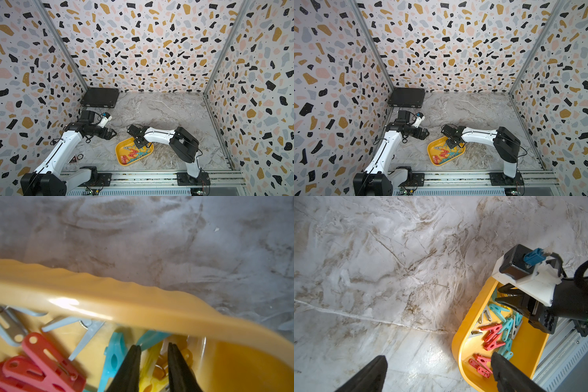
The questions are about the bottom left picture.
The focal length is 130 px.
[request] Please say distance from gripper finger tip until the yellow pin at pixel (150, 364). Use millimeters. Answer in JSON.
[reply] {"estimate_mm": 13}
